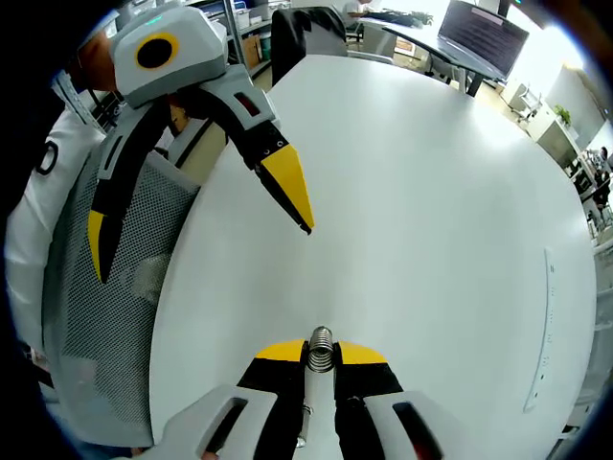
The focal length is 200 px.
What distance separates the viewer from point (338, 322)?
0.575ft

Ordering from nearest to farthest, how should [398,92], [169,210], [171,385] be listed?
1. [171,385]
2. [169,210]
3. [398,92]

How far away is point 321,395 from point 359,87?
46.9 cm

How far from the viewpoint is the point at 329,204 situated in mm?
213

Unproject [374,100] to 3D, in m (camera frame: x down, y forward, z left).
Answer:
(-0.254, 0.280, -0.103)

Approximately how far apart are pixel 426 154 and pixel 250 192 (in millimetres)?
242

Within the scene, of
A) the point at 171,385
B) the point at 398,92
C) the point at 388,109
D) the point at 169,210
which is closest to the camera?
the point at 171,385

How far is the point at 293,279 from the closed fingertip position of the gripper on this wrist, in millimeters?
74

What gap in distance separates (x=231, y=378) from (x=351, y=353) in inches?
5.71

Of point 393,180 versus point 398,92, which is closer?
point 393,180

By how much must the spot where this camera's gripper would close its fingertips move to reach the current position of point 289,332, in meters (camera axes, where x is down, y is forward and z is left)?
(0.018, 0.048, 0.028)

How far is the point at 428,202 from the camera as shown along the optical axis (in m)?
0.212

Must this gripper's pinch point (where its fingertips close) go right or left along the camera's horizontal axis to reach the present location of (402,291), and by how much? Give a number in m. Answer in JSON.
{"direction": "right", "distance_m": 0.081}

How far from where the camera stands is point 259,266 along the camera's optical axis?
0.194m

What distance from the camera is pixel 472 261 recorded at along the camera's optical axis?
188 mm

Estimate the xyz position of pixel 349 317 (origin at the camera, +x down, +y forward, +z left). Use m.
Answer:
(0.067, 0.177, -0.031)

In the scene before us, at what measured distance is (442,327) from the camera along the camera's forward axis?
0.168m

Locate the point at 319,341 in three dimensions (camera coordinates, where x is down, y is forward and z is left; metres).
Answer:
(0.055, 0.107, -0.002)

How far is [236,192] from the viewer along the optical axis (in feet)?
0.731

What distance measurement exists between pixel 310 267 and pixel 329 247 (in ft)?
0.089

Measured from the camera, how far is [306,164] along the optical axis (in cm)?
23.2

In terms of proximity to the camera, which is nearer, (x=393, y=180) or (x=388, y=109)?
(x=393, y=180)

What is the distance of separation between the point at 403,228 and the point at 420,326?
0.338 ft

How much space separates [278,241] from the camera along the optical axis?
0.202 m

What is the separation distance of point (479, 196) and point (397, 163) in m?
0.134

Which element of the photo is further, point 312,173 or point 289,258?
point 312,173

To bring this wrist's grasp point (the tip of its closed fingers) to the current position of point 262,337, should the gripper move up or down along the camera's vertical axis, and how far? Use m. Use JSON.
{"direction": "down", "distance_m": 0.025}
